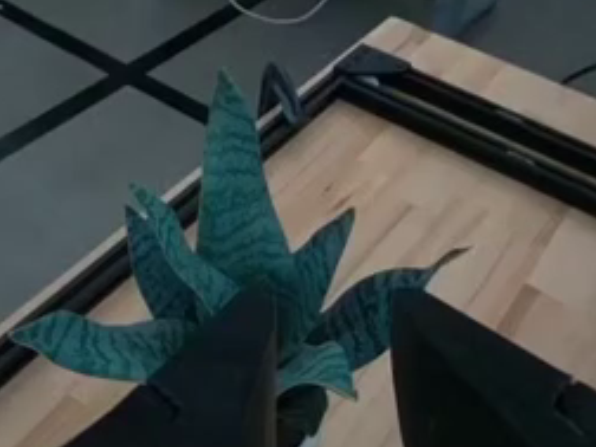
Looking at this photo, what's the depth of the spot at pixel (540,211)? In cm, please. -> 72.1
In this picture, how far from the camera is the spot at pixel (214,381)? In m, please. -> 0.075
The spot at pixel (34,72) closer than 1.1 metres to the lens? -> no
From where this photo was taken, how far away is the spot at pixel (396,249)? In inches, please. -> 26.5
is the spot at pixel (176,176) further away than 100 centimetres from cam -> yes
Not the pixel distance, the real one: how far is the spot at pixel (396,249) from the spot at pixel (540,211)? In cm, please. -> 15.2
